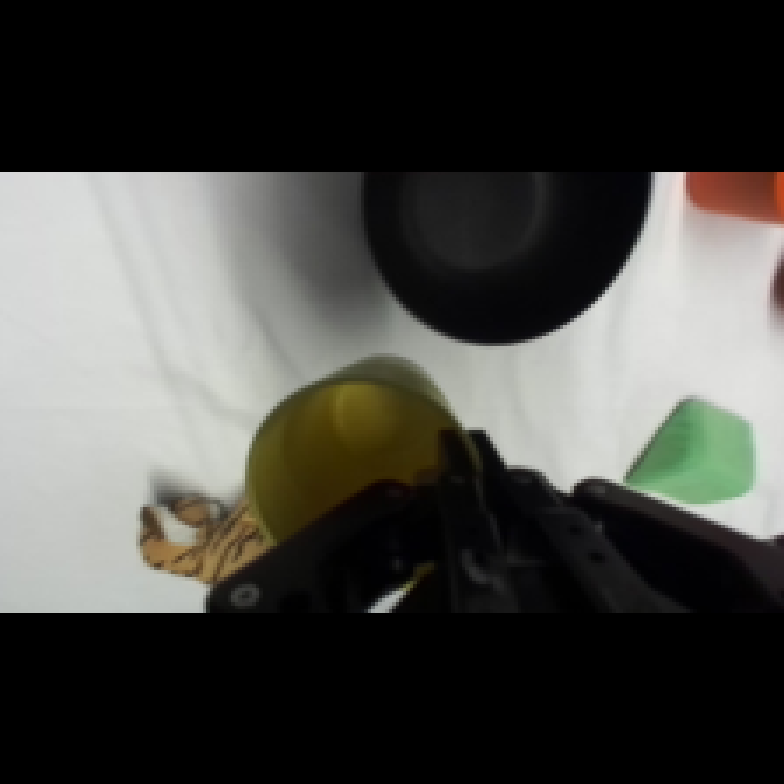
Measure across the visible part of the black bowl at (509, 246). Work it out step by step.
True size ≈ 15.6 cm
Edges: (376, 259), (624, 259)
Size in pixels = 624 − 376 = 248 px
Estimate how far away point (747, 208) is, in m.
0.271
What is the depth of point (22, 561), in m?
0.358
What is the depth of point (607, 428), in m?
0.384
